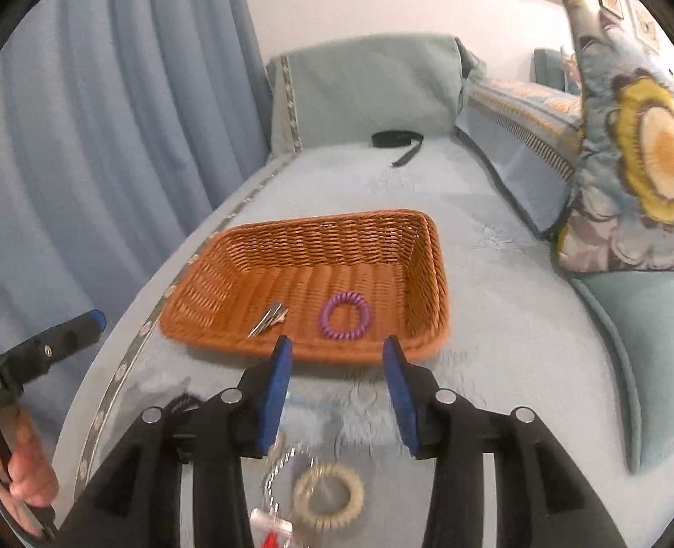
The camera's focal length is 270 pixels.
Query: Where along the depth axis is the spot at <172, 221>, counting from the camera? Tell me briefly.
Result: The camera sees the spot at <172, 221> at a depth of 63.4 centimetres.
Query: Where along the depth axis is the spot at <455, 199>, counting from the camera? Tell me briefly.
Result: The camera sees the spot at <455, 199> at a depth of 47.3 centimetres.
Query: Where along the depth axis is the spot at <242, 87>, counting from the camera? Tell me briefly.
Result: The camera sees the spot at <242, 87> at a depth of 88.5 centimetres.
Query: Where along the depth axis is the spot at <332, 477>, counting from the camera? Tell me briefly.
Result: The camera sees the spot at <332, 477> at a depth of 17.1 centimetres.
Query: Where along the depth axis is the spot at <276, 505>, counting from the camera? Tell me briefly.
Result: The camera sees the spot at <276, 505> at a depth of 15.6 centimetres.
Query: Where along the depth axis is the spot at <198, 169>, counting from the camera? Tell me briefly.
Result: The camera sees the spot at <198, 169> at a depth of 73.3 centimetres.
